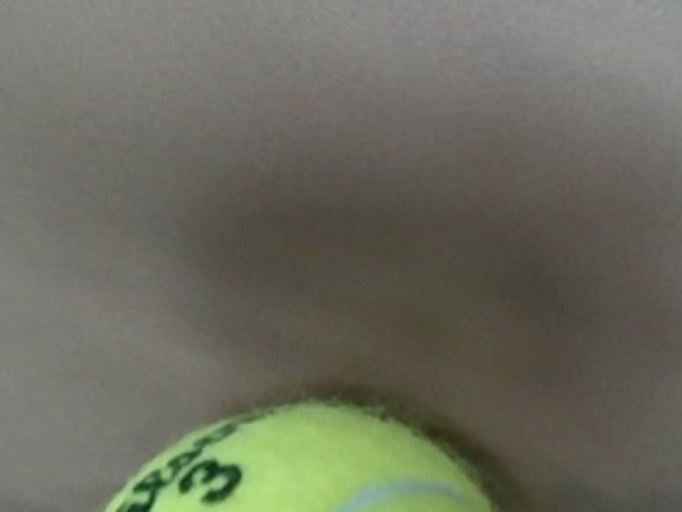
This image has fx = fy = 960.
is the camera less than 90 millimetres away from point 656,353 No
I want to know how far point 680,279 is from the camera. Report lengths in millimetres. 147 millimetres
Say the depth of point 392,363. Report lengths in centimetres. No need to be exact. 16 centimetres
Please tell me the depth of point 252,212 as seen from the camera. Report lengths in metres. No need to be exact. 0.16 metres
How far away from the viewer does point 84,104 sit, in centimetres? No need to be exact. 16 centimetres
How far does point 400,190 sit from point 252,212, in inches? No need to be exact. 1 inch
